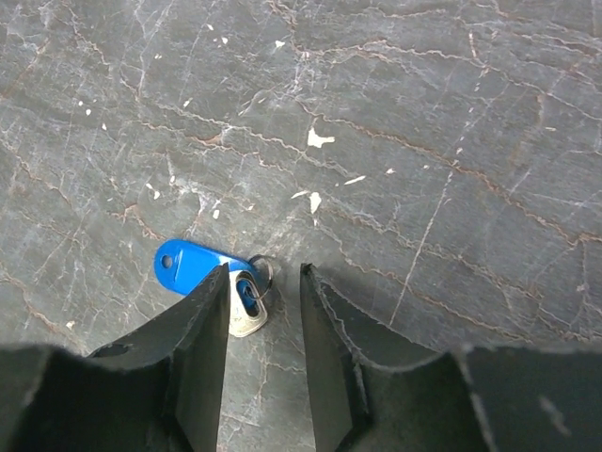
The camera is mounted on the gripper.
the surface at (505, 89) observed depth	14.8 centimeters
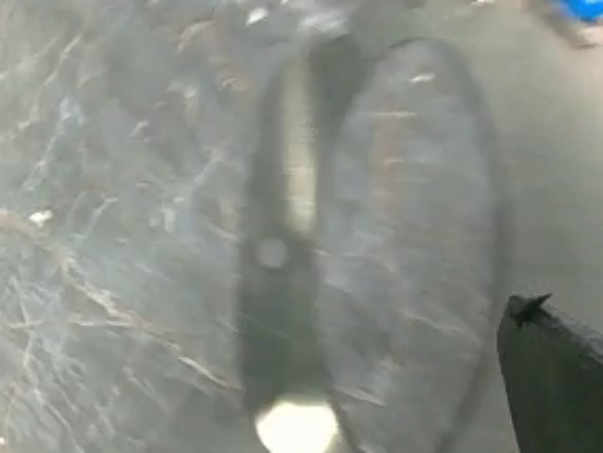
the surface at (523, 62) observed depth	23.8 centimeters
